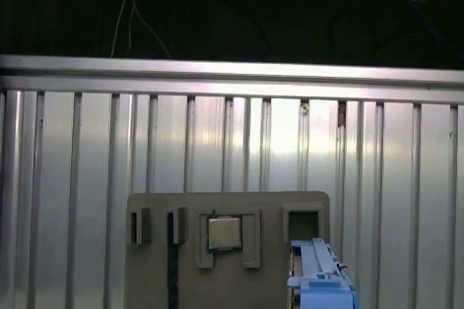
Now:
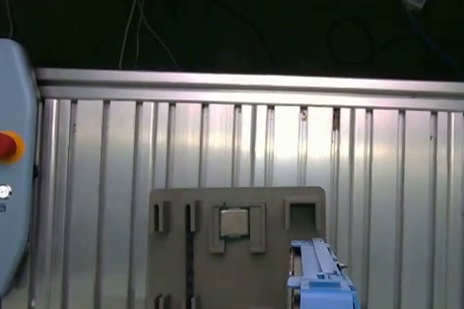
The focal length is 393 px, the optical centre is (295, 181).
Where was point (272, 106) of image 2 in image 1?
[268, 99]
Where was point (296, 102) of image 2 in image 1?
[295, 95]
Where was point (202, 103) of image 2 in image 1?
[187, 96]
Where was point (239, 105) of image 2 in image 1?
[231, 98]
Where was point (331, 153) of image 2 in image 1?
[336, 153]
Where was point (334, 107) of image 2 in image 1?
[339, 100]
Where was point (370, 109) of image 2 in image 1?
[381, 102]
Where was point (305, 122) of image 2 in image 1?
[307, 117]
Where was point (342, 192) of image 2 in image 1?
[348, 198]
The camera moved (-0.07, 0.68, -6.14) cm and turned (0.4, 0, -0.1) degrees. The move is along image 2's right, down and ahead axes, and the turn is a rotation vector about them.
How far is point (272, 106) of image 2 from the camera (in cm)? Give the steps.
Same point in image 1: (268, 99)
Lens distortion: small
With the camera's turn undone = (268, 99) rotated by (-0.4, 0, 0.1) degrees = (268, 102)
Disparity in x = 268 - 272 = -4 px, too small to triangulate
Depth by eye ≈ 48.0 cm
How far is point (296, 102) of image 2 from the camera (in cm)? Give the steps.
Same point in image 1: (295, 95)
Lens distortion: small
With the camera's turn undone = (295, 95) rotated by (-0.4, 0, 0.1) degrees = (295, 98)
Disparity in y = 98 - 102 = -4 px, too small to triangulate
Depth by eye ≈ 47.7 cm
